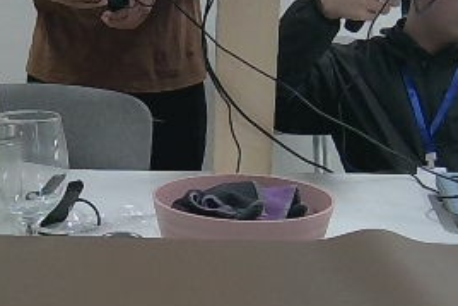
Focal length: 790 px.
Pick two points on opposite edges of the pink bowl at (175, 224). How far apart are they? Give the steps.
Physical span ≈ 20.2 cm
Edges: (154, 207), (332, 207)
Span in pixels = 332 - 154 = 178 px
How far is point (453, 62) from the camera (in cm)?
161.6
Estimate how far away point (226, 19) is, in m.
1.238
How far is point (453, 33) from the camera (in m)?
1.594
